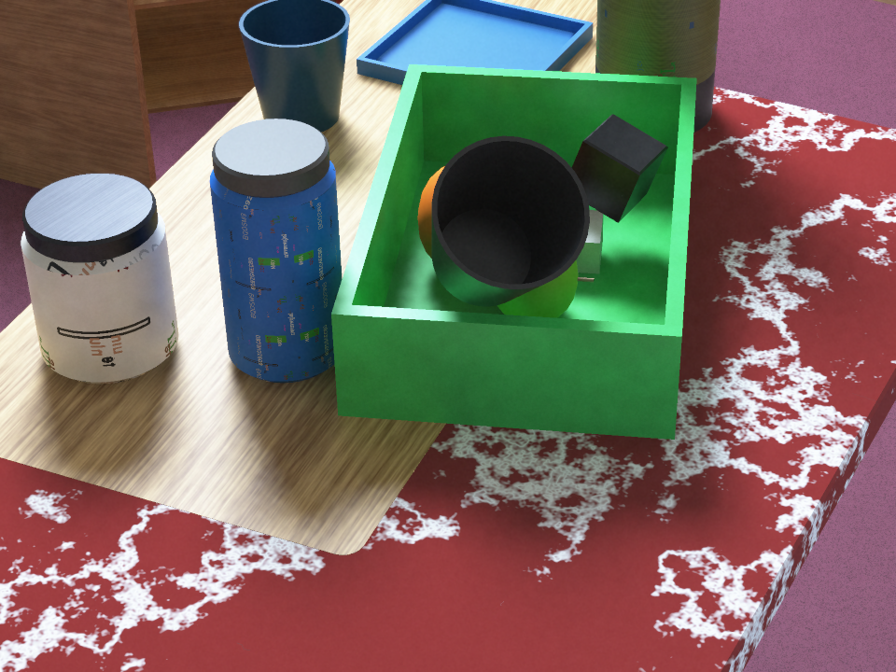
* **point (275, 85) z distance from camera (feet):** 4.5
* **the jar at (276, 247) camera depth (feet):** 3.6
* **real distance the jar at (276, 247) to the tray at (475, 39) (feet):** 1.5
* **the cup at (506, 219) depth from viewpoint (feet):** 3.8
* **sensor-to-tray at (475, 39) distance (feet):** 4.9
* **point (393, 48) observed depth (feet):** 4.9
